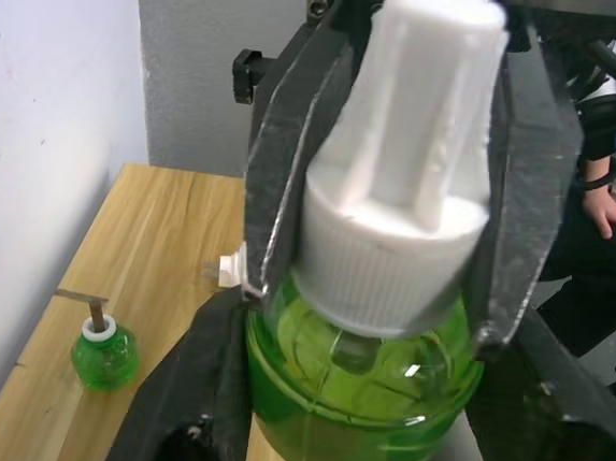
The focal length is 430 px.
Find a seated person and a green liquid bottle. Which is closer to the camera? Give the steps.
Seated person: pixel (607, 214), depth ~ 90.5 cm
Green liquid bottle: pixel (359, 397), depth ~ 6.4 cm
Comparison: 6.4 < 90.5
Answer: green liquid bottle
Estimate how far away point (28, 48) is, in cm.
34.4
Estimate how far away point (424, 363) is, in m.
0.065
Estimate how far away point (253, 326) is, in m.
0.069
